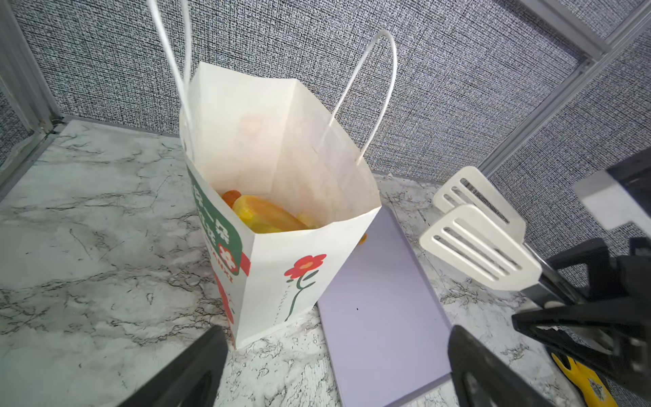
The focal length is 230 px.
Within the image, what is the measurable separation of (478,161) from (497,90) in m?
0.257

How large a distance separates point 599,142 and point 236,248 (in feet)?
2.899

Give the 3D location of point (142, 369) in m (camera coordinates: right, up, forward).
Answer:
(-0.226, -0.180, 0.269)

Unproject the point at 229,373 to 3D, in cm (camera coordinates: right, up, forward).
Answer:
(-13.5, -20.3, 29.5)

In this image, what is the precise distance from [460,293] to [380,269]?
8.39 inches

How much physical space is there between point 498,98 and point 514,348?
60.6cm

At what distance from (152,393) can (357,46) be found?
1.888 feet

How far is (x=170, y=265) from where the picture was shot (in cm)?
34.4

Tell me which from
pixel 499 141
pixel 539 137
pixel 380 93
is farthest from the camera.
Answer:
pixel 499 141

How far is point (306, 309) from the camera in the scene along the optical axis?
0.321m

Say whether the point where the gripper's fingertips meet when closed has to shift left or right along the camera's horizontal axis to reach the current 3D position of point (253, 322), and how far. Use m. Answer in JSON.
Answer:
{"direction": "left", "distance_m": 0.089}

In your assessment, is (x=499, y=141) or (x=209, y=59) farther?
(x=499, y=141)

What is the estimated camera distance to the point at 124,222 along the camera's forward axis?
358 mm

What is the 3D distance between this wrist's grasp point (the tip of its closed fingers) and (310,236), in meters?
0.076

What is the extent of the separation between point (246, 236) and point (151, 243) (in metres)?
0.314

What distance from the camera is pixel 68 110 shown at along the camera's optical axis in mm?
452

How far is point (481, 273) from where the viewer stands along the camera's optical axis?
18.2 cm

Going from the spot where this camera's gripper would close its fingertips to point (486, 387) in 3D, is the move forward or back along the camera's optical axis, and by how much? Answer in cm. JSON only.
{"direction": "back", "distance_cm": 2.9}

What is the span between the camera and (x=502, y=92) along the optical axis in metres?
0.639

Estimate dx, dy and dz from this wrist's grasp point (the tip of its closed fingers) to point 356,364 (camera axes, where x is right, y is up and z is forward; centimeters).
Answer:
(3.6, -17.8, 25.9)

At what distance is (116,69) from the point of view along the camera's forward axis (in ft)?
1.405

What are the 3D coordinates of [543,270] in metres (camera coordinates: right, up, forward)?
(0.163, -0.045, 0.176)

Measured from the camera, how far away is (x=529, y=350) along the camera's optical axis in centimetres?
50.4

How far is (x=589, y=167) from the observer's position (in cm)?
59.7

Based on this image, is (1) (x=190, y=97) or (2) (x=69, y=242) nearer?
(1) (x=190, y=97)

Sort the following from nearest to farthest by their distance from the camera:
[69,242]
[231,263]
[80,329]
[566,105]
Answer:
1. [231,263]
2. [80,329]
3. [69,242]
4. [566,105]

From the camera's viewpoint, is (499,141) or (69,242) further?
(499,141)
